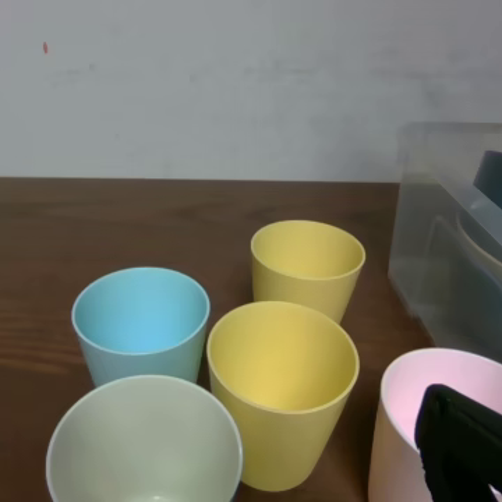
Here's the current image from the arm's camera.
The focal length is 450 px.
> Should the hand be moved left or right to match up with the container at (x=501, y=301)?
[A] right
[B] left
A
> Which way is the pink cup from the fingertips, left or right, and how far?
[A] right: 137 mm
[B] left: 137 mm
A
> Find the depth of the pink cup.
[A] 224 mm
[B] 118 mm
[C] 425 mm
A
